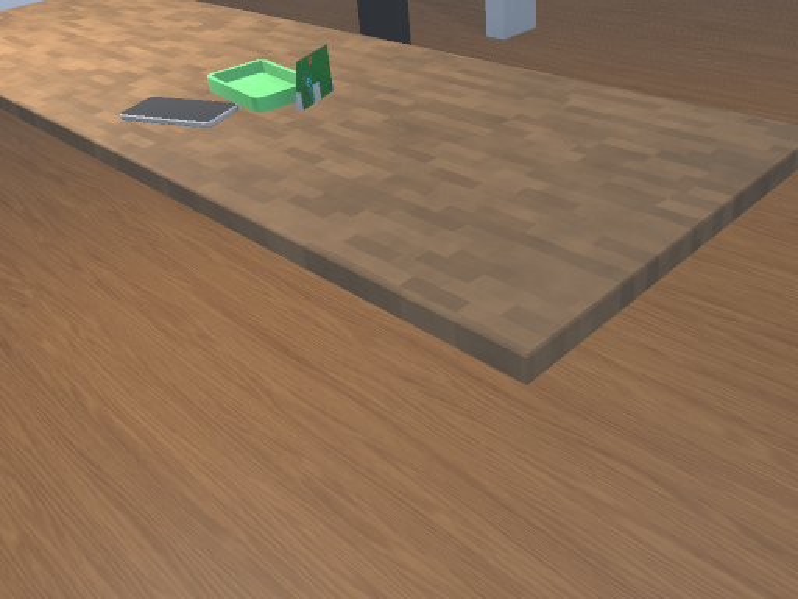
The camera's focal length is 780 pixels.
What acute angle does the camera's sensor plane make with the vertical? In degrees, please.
34
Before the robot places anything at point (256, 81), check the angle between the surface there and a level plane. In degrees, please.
2
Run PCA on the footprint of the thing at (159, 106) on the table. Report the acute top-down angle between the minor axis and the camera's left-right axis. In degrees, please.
63
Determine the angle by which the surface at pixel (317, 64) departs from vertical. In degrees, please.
0
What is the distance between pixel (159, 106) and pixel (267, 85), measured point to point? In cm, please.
16.0
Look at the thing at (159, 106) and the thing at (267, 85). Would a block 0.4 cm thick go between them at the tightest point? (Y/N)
Y
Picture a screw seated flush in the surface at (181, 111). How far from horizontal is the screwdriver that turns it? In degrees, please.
89
